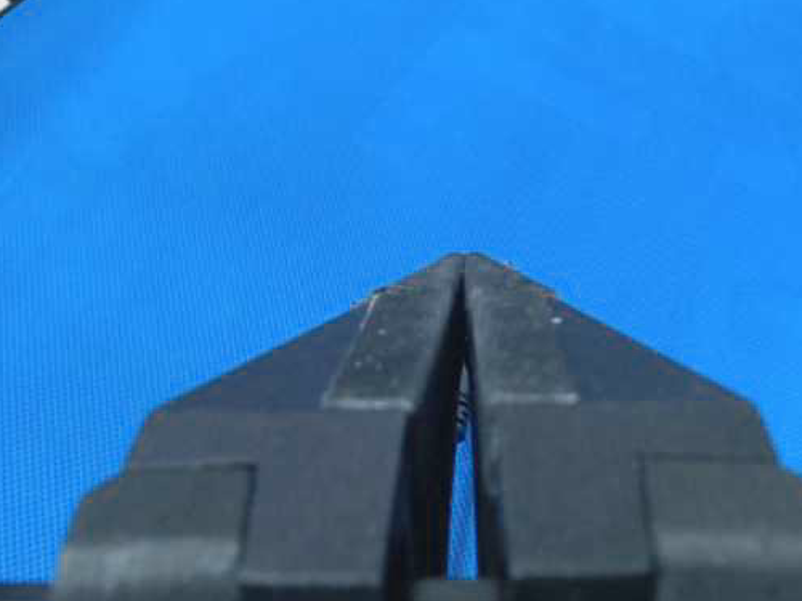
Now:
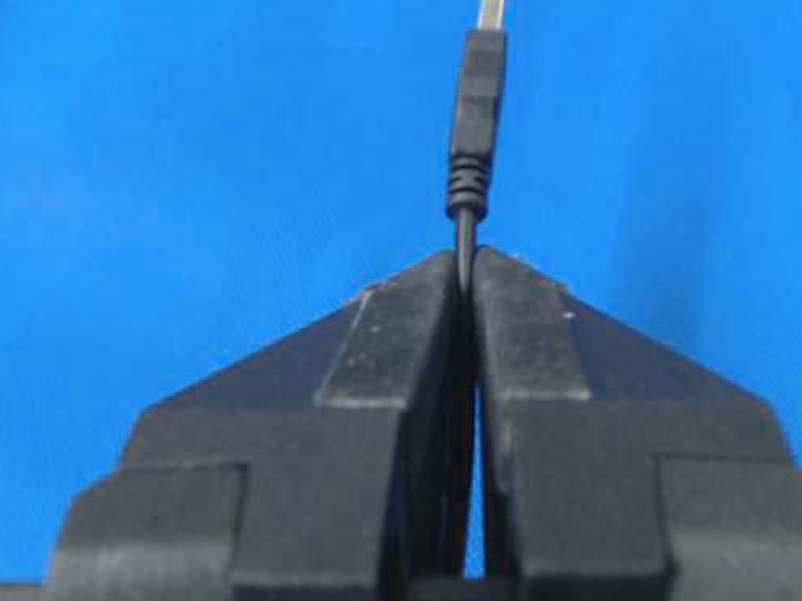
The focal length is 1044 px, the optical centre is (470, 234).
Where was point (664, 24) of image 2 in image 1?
[647, 213]
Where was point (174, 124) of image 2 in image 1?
[214, 183]
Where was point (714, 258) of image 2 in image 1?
hidden
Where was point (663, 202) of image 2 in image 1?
hidden
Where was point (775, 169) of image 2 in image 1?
[714, 356]
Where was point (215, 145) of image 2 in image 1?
[247, 210]
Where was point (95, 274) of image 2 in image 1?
[116, 293]
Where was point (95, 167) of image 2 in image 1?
[137, 201]
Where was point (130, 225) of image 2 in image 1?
[157, 258]
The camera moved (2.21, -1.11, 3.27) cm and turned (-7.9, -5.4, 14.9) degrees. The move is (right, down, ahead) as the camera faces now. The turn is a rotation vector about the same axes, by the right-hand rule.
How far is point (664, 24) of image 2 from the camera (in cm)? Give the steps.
Same point in image 1: (647, 213)
Lens distortion: small
With the camera's turn undone = (647, 213) rotated by (7.9, 5.4, -14.9) degrees = (722, 7)
Disparity in x = 722 - 664 = 58 px
Pixels from centre = 722 - 470 = 252 px
Depth = (focal length · move right - pixels from centre · move ahead) / disparity = (1044 · 2.21 - 252 · 3.27) / 58 = (2307.24 - 824.04) / 58 = 1483.2 / 58 = 25.6 cm
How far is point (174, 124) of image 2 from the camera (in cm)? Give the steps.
Same point in image 1: (214, 183)
Lens distortion: small
With the camera's turn undone = (214, 183) rotated by (7.9, 5.4, -14.9) degrees = (290, 96)
Disparity in x = 290 - 174 = 116 px
Pixels from centre = 290 - 470 = -180 px
Depth = (focal length · move right - pixels from centre · move ahead) / disparity = (1044 · 2.21 - (-180) · 3.27) / 116 = (2307.24 - (-588.6)) / 116 = 2895.84 / 116 = 25.0 cm
